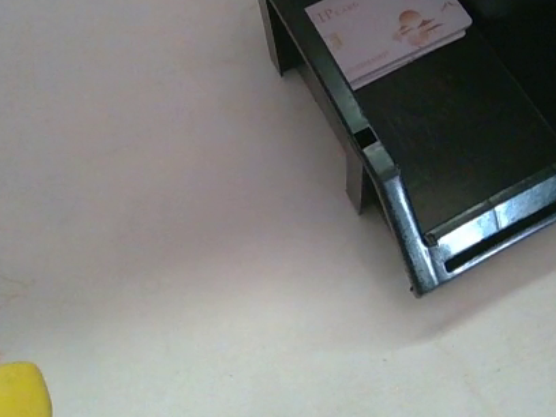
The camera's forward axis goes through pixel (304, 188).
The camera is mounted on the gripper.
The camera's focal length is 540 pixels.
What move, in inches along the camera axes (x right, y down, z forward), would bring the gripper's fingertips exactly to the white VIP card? (1.6, -5.0, 7.9)
